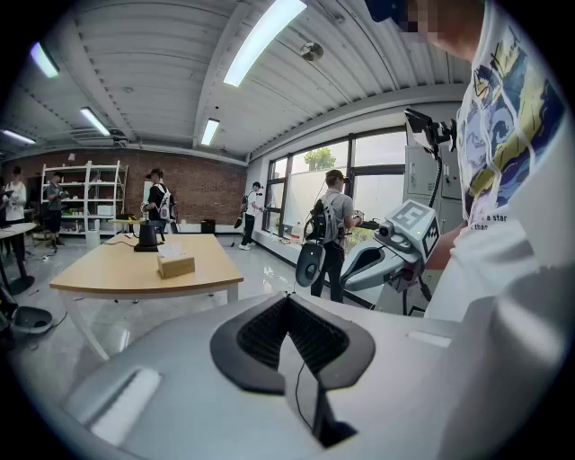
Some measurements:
Please tell me the depth of the tissue box at (175,263) as seen from the camera. Report lengths in meters. Format: JSON Answer: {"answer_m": 0.52}
From where this photo was taken, how far away is the point at (267,228) in meters? Format: JSON Answer: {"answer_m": 4.21}
Out of the point at (384,159) and the point at (205,227), which is closer in? Format: JSON Answer: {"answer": "point at (384,159)"}
From where this photo was taken, how far away is the point at (196,231) in meters? Format: JSON Answer: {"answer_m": 3.83}
I need the actual distance from the tissue box at (175,263) to the point at (191,166), not the on-screen one. Report lengths in meters. Format: JSON Answer: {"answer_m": 4.24}
dist the point at (196,231) to the point at (384,159) in meters? Format: JSON Answer: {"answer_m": 4.99}
